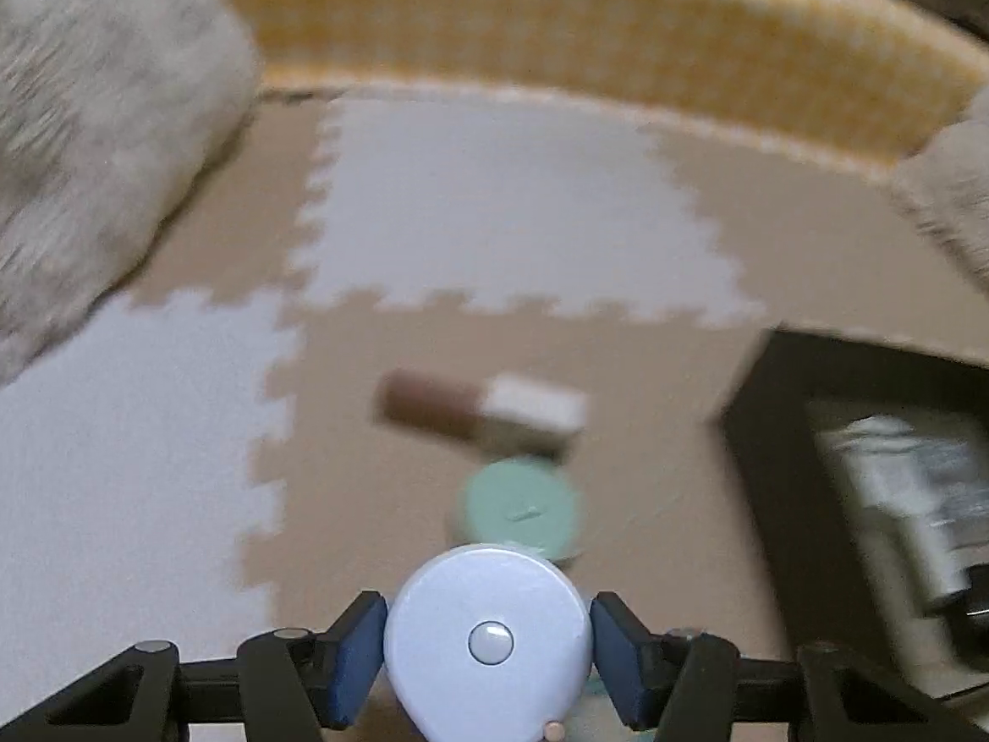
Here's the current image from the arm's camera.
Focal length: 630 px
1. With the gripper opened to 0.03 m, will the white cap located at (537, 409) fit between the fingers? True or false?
False
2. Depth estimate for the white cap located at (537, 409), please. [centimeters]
26.0 cm
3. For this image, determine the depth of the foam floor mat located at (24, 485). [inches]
9.1 in
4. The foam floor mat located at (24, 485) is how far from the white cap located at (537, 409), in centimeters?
23.5 cm
